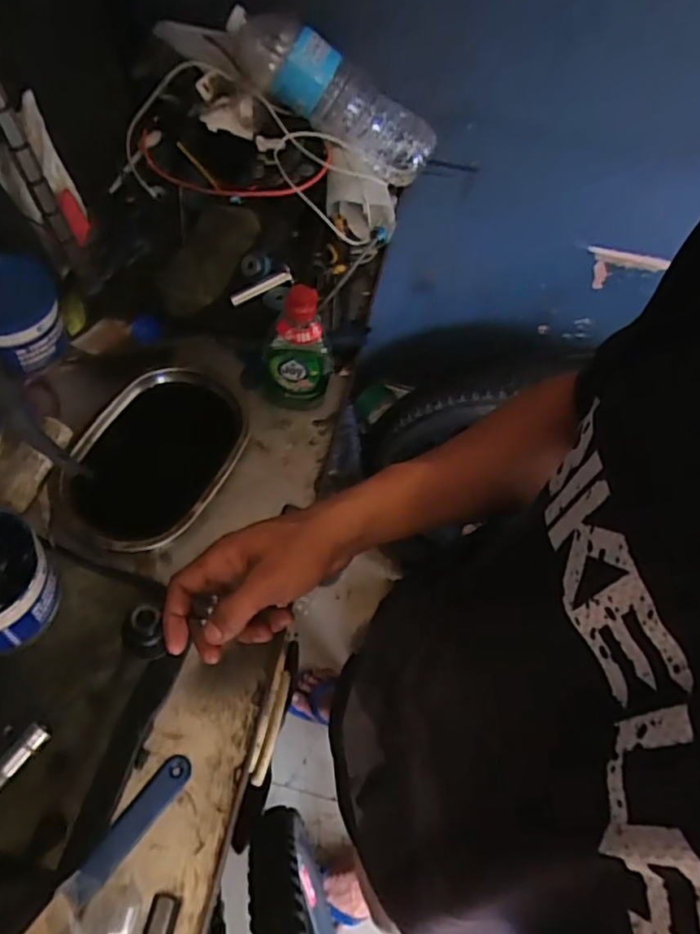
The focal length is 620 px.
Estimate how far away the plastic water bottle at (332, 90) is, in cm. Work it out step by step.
Opposite edges: (231, 28), (427, 163)
True span ≈ 32.2 cm
Span in the image = √((427 - 231)² + (163 - 28)²) = 238 px
Distance from the camera = focal length · true span / span in the image = 620 · 32.2 / 238 = 83.9 cm
